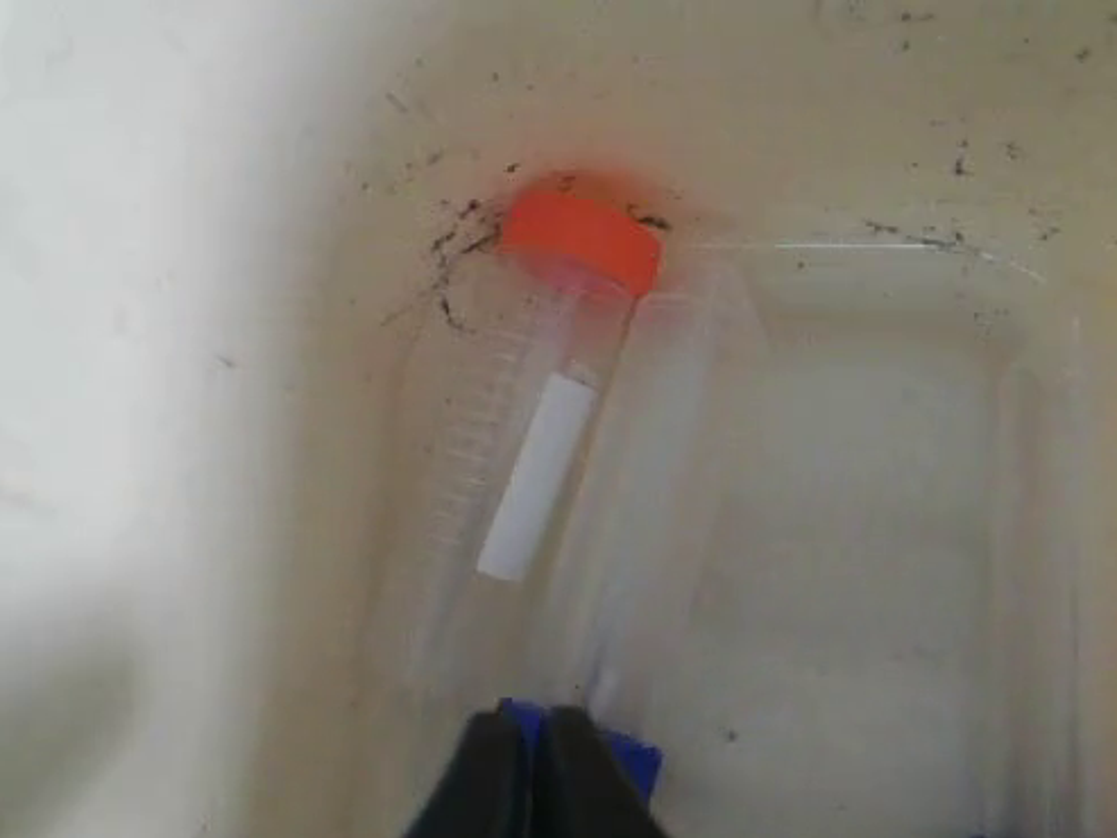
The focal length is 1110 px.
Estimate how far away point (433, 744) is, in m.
0.247
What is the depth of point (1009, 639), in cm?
22.7
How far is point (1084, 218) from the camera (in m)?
0.216
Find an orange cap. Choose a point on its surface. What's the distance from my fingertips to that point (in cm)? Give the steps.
Where the fingertips would meet: pixel (530, 796), depth ≈ 12.0 cm
Orange cap: pixel (551, 225), depth ≈ 22.9 cm
Ahead = object depth - fingertip depth = 22.9 - 12.0 = 10.9 cm
Right of the fingertips ≈ 0.4 cm
Down from the fingertips ≈ -8.8 cm
Distance = √(ahead² + right² + down²) = √(10.9² + 0.4² + (-8.8)²) = 14.0 cm
